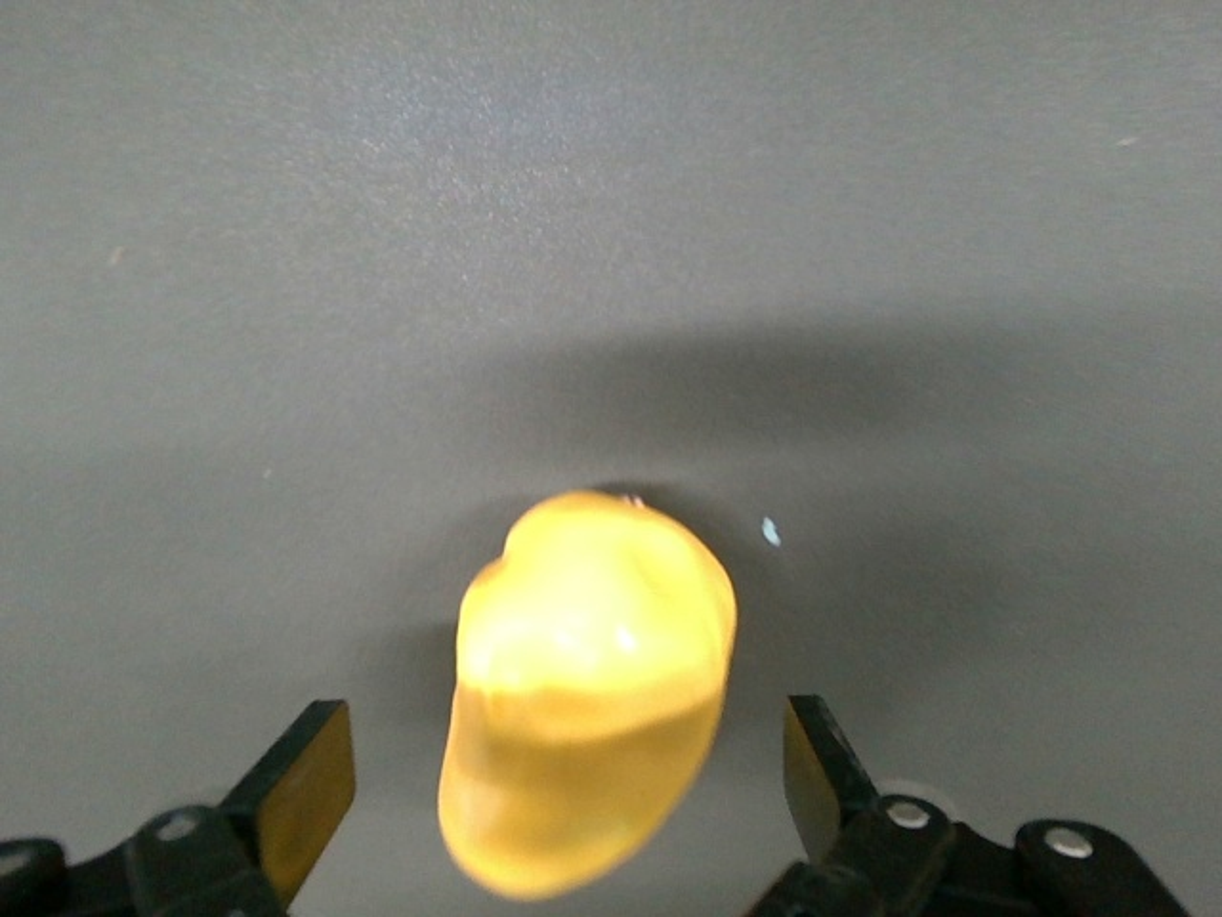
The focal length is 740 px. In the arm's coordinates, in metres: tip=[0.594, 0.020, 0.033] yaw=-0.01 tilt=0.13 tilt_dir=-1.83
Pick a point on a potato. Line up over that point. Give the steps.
Potato: pixel (590, 690)
Going straight down, the gripper lands at: (570, 746)
Gap right in the image ≈ 0.007 m
Gap up in the image ≈ 0.021 m
Image right, in the arm's axes = (cos(yaw), sin(yaw)) = (cos(-0.01), sin(-0.01)) = (1.000, -0.010)
Image up, in the arm's axes = (-sin(yaw), cos(yaw)) = (0.010, 1.000)
Move = gap right × image right + gap up × image up = 0.007 × (1.000, -0.010) + 0.021 × (0.010, 1.000) = (0.007, 0.021) m
Goal = tip + move = (0.594, 0.020) + (0.007, 0.021) = (0.601, 0.041) m
Length of the move = √(0.007² + 0.021²) = 0.022 m
Already lined up (within 0.02 m)? 0.022 ≥ 0.02, so no
